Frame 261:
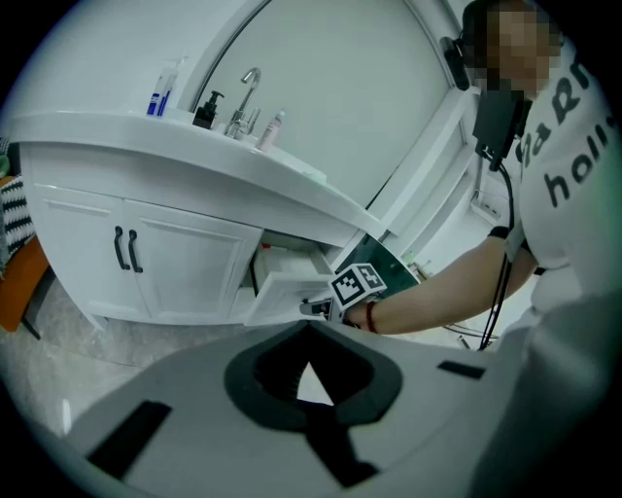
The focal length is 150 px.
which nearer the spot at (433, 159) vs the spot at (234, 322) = The spot at (234, 322)
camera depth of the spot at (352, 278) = 255 millimetres
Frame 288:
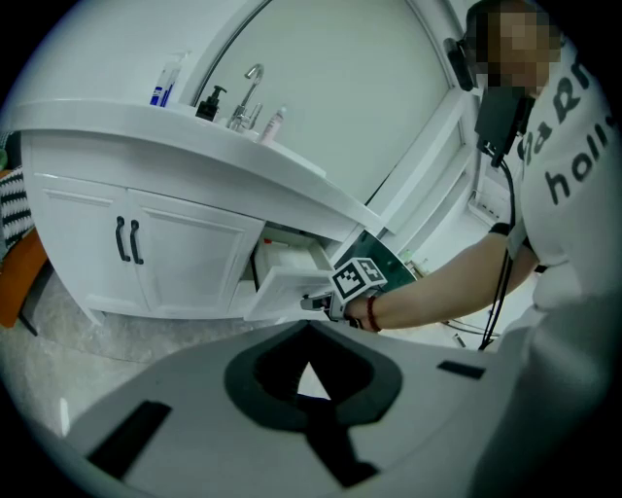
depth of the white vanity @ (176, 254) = 278 millimetres
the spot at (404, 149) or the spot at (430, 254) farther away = The spot at (430, 254)
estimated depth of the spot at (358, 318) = 258 millimetres
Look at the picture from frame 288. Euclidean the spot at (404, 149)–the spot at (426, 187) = 843 millimetres
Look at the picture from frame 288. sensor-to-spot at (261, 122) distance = 631 millimetres
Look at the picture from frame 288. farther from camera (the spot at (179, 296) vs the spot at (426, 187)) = The spot at (426, 187)
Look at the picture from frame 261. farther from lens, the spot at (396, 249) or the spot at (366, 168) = The spot at (396, 249)
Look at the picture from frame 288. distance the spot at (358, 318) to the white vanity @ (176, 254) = 428 millimetres
